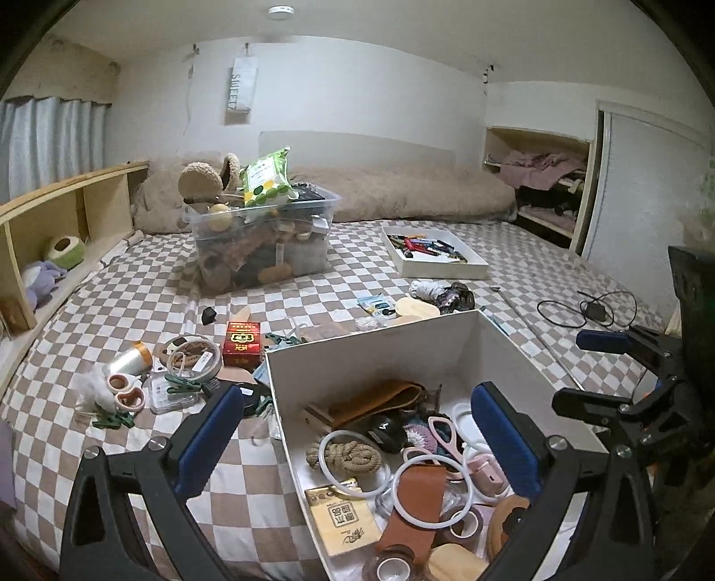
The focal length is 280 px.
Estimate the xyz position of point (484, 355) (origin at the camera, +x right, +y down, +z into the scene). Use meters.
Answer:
(0.168, 0.063, 0.324)

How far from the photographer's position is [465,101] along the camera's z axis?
1282 millimetres

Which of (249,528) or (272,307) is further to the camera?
(272,307)

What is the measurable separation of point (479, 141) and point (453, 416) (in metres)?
1.847

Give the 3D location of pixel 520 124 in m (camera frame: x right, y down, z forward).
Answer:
(0.986, -1.087, 1.138)

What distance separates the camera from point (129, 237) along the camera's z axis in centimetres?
73.7

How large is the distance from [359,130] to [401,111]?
281 mm

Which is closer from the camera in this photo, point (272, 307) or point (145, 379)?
point (145, 379)

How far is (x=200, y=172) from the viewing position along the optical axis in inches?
17.72

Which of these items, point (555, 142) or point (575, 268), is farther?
point (555, 142)

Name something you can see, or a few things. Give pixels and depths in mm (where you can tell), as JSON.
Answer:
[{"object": "full clear plastic bin", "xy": [264, 242]}, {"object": "red box", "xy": [241, 343], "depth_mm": 381}, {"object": "wooden shelf", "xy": [54, 224]}, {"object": "white box", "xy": [380, 358], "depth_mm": 307}, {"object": "tape roll", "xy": [192, 358], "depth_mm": 369}, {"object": "thread spool", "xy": [130, 358]}]

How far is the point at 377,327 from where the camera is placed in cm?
48.5

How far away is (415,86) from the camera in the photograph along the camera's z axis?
1.167m

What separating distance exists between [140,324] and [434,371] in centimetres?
55.1

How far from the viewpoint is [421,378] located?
365 mm

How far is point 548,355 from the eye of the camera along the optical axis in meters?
0.443

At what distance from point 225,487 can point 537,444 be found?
285 mm

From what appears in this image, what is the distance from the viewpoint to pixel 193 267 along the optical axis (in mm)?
675
